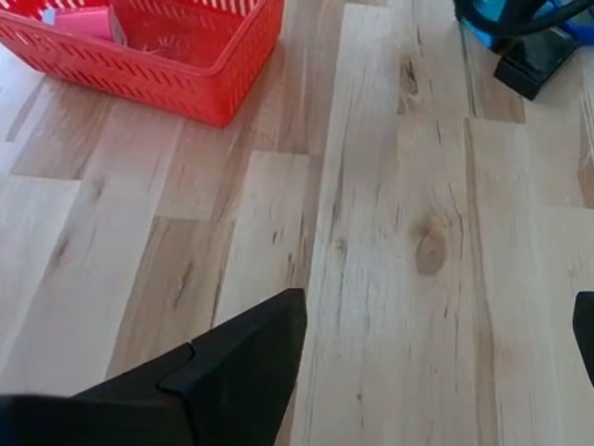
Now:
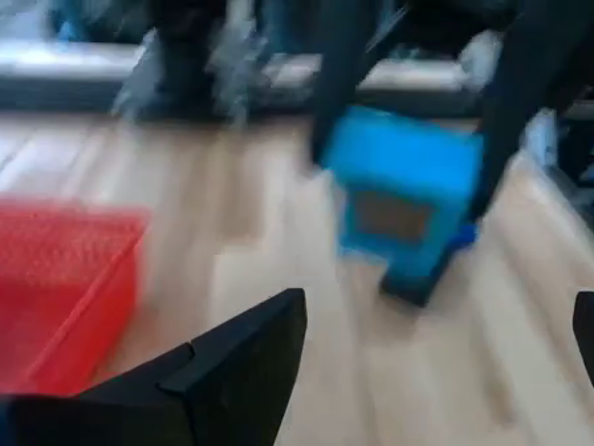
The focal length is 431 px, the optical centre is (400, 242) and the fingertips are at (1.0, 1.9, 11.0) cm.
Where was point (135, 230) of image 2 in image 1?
out of view
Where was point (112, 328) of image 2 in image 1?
[261, 54]
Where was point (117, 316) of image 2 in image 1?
[264, 46]
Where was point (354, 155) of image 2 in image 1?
out of view
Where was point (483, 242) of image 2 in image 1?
out of view
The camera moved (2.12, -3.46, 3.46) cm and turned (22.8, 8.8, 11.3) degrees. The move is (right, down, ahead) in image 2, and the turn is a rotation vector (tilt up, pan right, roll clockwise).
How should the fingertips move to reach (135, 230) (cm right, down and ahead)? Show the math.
Match in image 1: out of view, so can't triangulate
Depth by eye ≈ 24.4 cm
Right of the camera ≈ -15.2 cm
Down from the camera ≈ -0.7 cm
Offset = (right, down, depth) - fingertips = (-15.2, -0.7, 24.4) - (1.0, 1.9, 11.0) = (-16.2, -2.6, 13.4) cm
Between the fingers? no
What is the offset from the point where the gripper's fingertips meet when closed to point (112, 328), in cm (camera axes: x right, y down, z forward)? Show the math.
Match in image 1: (261, 54)
Lens distortion: small
With the camera's turn undone = (261, 54) rotated by (-22.8, -8.8, -11.3) degrees = (179, 266)
Disparity in x = 179 - 112 = 67 px
Pixels from centre = 179 - 400 = -221 px
Depth = (focal length * move right - pixels from centre * move ahead) / disparity = (431 * 2.12 - (-221) * 3.46) / 67 = (913.72 - (-764.66)) / 67 = 1678.38 / 67 = 25.1 cm
Right of the camera ≈ -17.0 cm
Down from the camera ≈ 5.1 cm
Offset = (right, down, depth) - fingertips = (-17.0, 5.1, 25.1) - (1.0, 1.9, 11.0) = (-18.0, 3.2, 14.1) cm
Between the fingers? no
